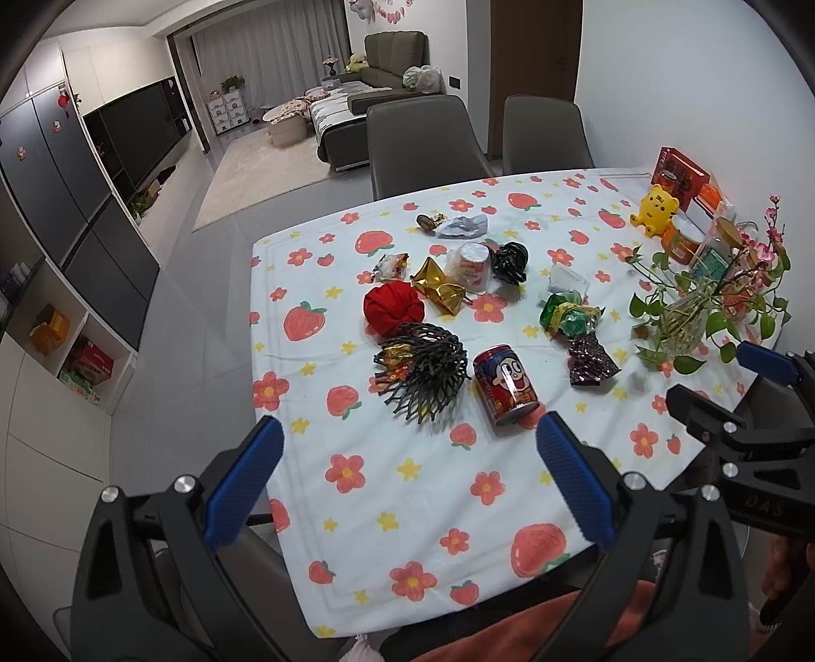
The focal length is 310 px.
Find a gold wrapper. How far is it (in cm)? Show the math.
Location: (440, 284)
Edge pixels: (419, 269), (461, 306)
Span in the image = sqrt((461 - 419)^2 + (306 - 269)^2) = 56 px
Physical span ≈ 9.3 cm
Depth = focal length * physical span / span in the image = 310 * 9.3 / 56 = 51.5 cm
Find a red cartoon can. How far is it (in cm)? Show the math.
Location: (505, 385)
Edge pixels: (481, 395), (527, 374)
Span in the image = sqrt((527 - 481)^2 + (395 - 374)^2) = 51 px
Physical span ≈ 6.4 cm
Depth = focal length * physical span / span in the image = 310 * 6.4 / 51 = 38.9 cm
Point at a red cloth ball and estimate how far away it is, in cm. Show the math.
Location: (392, 307)
Edge pixels: (366, 320), (418, 294)
Span in the image = sqrt((418 - 366)^2 + (320 - 294)^2) = 58 px
Physical span ≈ 8.4 cm
Depth = focal length * physical span / span in the image = 310 * 8.4 / 58 = 44.9 cm
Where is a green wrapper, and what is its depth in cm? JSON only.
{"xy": [568, 315], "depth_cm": 42.1}
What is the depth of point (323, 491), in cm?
36.1
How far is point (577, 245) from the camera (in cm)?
58.7
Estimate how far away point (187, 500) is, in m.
0.06
